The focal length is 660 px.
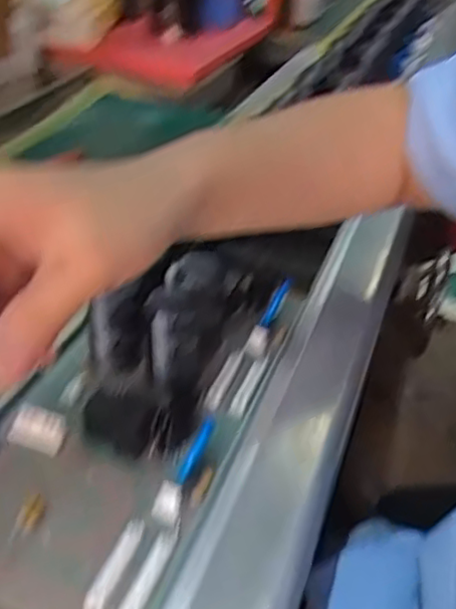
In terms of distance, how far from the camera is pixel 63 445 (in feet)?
1.081

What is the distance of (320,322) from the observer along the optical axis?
416 millimetres

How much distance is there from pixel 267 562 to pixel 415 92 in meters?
0.268

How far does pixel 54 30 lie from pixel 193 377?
56.1cm

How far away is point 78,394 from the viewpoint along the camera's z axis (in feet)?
1.173

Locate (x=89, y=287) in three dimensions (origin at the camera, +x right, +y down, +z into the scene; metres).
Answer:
(-0.050, -0.006, 0.241)

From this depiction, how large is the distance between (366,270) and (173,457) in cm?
19.9

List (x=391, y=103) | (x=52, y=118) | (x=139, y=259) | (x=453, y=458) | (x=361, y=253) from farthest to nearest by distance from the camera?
1. (x=453, y=458)
2. (x=52, y=118)
3. (x=361, y=253)
4. (x=391, y=103)
5. (x=139, y=259)

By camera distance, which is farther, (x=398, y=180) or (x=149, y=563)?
(x=398, y=180)

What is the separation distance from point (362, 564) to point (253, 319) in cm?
17.5

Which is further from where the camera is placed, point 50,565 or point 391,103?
point 391,103

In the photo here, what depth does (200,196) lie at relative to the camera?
0.281 metres

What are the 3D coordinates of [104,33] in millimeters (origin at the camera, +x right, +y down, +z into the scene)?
(-154, -339, 828)

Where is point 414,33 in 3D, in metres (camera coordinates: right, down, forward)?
(0.306, -0.445, 1.072)

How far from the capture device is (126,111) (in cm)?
67.9

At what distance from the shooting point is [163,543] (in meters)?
0.289

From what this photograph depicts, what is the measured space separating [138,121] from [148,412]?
408mm

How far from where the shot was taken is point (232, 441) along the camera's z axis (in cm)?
33.9

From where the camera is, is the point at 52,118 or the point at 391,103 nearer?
the point at 391,103

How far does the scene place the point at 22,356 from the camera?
24.1 cm

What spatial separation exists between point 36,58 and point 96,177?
0.594 m

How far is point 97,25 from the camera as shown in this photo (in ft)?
2.620

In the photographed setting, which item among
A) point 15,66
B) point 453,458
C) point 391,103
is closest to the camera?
point 391,103
